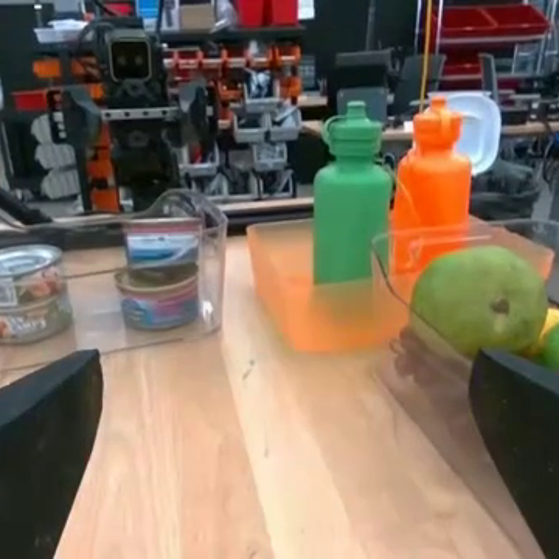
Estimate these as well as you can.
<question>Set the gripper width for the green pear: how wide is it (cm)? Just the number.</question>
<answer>7.5</answer>
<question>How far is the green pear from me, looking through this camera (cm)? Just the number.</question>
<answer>30.0</answer>
